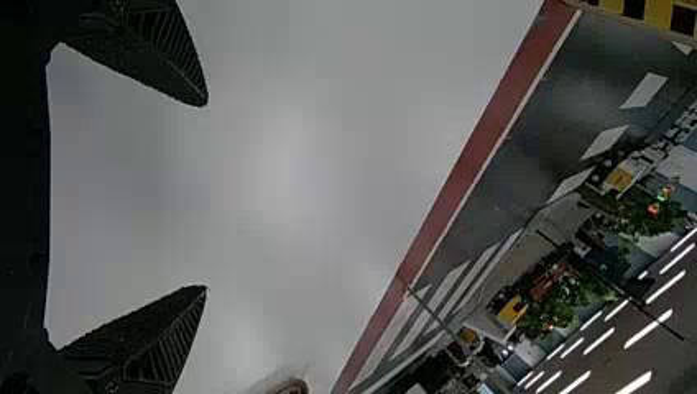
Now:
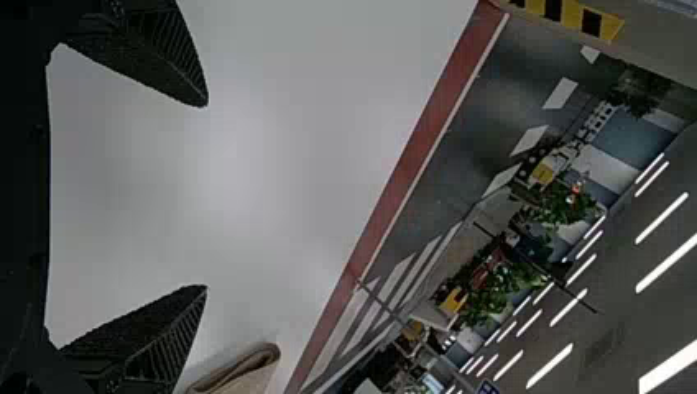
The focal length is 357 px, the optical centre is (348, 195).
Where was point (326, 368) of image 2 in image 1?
[375, 370]
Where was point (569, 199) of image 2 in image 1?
[652, 208]
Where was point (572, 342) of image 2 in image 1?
[651, 370]
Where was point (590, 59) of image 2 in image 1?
[685, 51]
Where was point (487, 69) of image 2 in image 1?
[555, 69]
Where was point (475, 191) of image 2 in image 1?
[540, 197]
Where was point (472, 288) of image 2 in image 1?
[534, 297]
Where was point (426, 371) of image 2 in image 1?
[480, 381]
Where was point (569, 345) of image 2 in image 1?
[647, 373]
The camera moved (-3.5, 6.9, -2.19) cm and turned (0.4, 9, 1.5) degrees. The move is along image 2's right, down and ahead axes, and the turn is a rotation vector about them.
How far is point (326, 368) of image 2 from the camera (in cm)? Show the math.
Match in image 1: (375, 370)
Lens distortion: small
Corrected for the turn = (375, 370) rotated by (-0.4, -9, -1.5) degrees = (323, 373)
Disparity in y = 373 - 368 = 5 px, too small to triangulate
Estimated depth ≈ 552.3 cm
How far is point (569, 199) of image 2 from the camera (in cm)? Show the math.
Match in image 1: (652, 208)
Lens distortion: small
Corrected for the turn = (652, 208) rotated by (-0.4, -9, -1.5) degrees = (566, 203)
Disparity in y = 203 - 199 = 4 px, too small to triangulate
Estimated depth ≈ 812.9 cm
